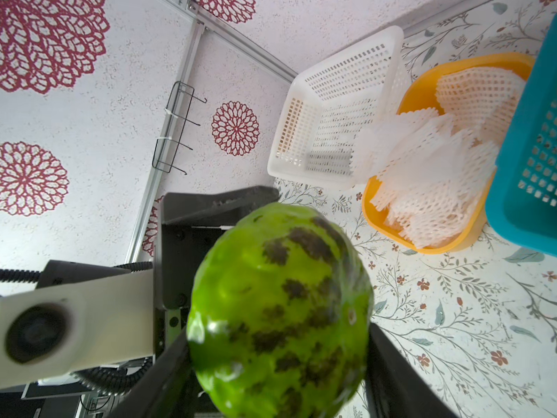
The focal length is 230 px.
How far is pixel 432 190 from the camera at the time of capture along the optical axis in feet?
0.99

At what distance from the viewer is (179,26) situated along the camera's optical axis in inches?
26.64

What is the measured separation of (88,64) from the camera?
603 mm

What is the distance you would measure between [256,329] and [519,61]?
38.9cm

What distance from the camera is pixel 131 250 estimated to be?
2.341ft

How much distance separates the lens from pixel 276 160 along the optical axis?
2.171 feet

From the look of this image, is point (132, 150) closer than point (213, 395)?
No

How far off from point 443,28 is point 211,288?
1.881ft

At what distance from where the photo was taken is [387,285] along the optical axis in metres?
0.40

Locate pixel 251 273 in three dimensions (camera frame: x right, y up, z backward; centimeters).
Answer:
(-0.8, -1.7, -6.8)

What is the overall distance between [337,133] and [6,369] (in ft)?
2.02

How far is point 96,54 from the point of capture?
23.86 inches

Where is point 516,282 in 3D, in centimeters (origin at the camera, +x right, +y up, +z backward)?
(27.9, -8.0, -27.0)

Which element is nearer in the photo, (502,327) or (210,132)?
(502,327)

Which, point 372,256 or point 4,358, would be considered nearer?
point 4,358

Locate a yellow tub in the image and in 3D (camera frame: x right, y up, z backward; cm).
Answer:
(418, 98), at (22.9, 16.9, -37.5)

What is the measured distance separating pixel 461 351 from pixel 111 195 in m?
0.84

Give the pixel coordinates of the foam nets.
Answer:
(418, 202)

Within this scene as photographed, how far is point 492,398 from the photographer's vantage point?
10.55 inches
